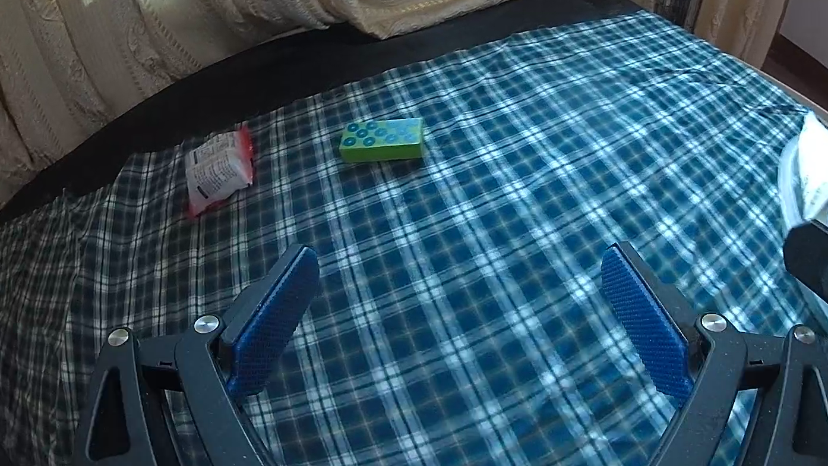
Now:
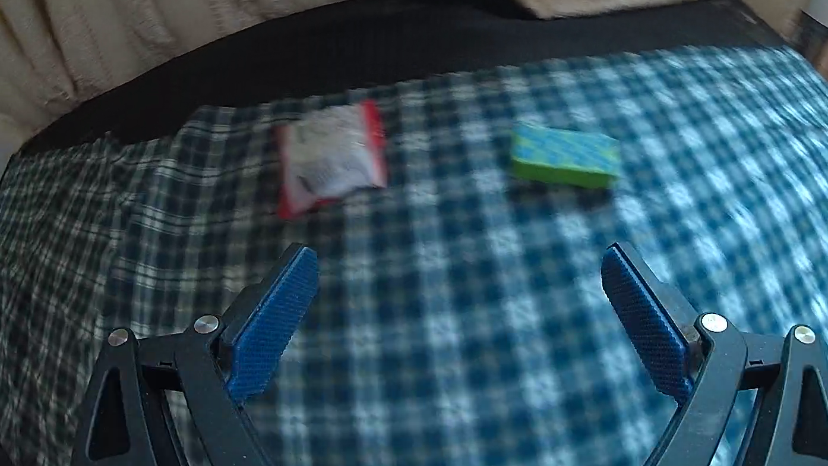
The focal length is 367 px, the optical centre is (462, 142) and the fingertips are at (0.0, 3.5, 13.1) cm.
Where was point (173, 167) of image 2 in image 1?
[115, 201]
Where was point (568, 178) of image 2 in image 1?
[384, 154]
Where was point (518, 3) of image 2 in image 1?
[362, 31]
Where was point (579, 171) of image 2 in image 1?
[388, 146]
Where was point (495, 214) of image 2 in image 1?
[331, 191]
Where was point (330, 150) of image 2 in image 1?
[215, 164]
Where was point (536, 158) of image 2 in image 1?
[356, 144]
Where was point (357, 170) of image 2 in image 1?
[235, 176]
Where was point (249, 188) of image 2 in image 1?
[168, 205]
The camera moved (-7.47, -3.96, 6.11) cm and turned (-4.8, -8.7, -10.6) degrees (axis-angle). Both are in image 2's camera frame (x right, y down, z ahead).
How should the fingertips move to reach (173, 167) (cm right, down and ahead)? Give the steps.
Match in image 1: (115, 201)
Lens distortion: too large to triangulate
Depth by eye ≈ 19.8 cm
Right of the camera ≈ -20.3 cm
Down from the camera ≈ 1.7 cm
From the fingertips = (right, down, depth) - fingertips = (-20.3, 1.7, 19.8) - (0.0, 3.5, 13.1) = (-20.3, -1.8, 6.7) cm
Between the fingers? no
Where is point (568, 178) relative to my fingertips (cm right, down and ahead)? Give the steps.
Match in image 1: (384, 154)
Lens distortion: small
With the camera's turn undone = (384, 154) rotated by (4.8, 8.7, 10.6) degrees = (442, 114)
Disparity in x = 442 - 568 = -126 px
Pixels from centre = 442 - 462 = -20 px
Depth = (focal length * move right - pixels from centre * move ahead) / disparity = (367 * (-7.47) - (-20) * 6.11) / (-126) = (-2741.49 - (-122.2)) / (-126) = -2619.29 / (-126) = 20.8 cm
Right of the camera ≈ 6.2 cm
Down from the camera ≈ 2.1 cm
From the fingertips = (right, down, depth) - fingertips = (6.2, 2.1, 20.8) - (0.0, 3.5, 13.1) = (6.2, -1.4, 7.7) cm
Between the fingers? no
